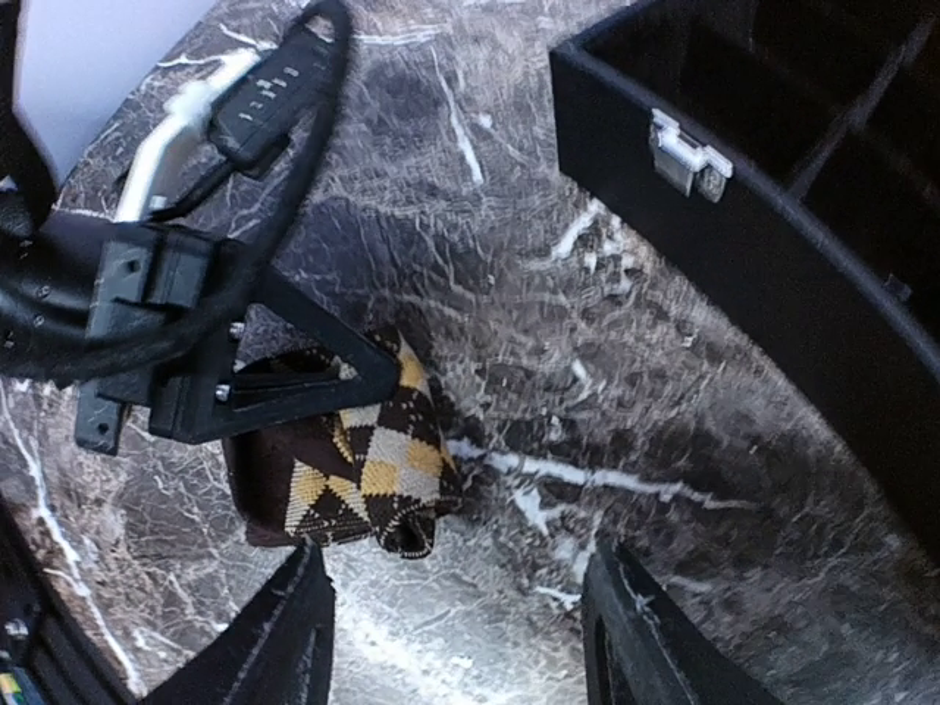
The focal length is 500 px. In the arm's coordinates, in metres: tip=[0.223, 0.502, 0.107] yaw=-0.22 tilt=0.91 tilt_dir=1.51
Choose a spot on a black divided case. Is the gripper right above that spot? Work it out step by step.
Black divided case: pixel (758, 132)
Going straight down, the gripper lands at: (507, 591)
Offset right in the image ≈ 0.132 m
Offset up in the image ≈ 0.180 m
Image right, in the arm's axes = (cos(yaw), sin(yaw)) = (cos(-0.22), sin(-0.22)) = (0.976, -0.218)
Image up, in the arm's axes = (-sin(yaw), cos(yaw)) = (0.218, 0.976)
Move = offset right × image right + offset up × image up = 0.132 × (0.976, -0.218) + 0.180 × (0.218, 0.976) = (0.168, 0.147) m
Target = tip + move = (0.223, 0.502) + (0.168, 0.147) = (0.391, 0.649) m
Distance to move = √(0.168² + 0.147²) = 0.223 m
Lined up (within 0.02 m)? 0.223 ≥ 0.02, so no
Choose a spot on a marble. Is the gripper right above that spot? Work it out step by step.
Marble: pixel (611, 411)
Going straight down, the gripper lands at: (507, 591)
Offset right in the image ≈ 0.043 m
Offset up in the image ≈ 0.066 m
Image right, in the arm's axes = (cos(yaw), sin(yaw)) = (cos(-0.22), sin(-0.22)) = (0.976, -0.218)
Image up, in the arm's axes = (-sin(yaw), cos(yaw)) = (0.218, 0.976)
Move = offset right × image right + offset up × image up = 0.043 × (0.976, -0.218) + 0.066 × (0.218, 0.976) = (0.056, 0.055) m
Target = tip + move = (0.223, 0.502) + (0.056, 0.055) = (0.279, 0.557) m
Distance to move = √(0.056² + 0.055²) = 0.078 m
Lined up (within 0.02 m)? 0.078 ≥ 0.02, so no
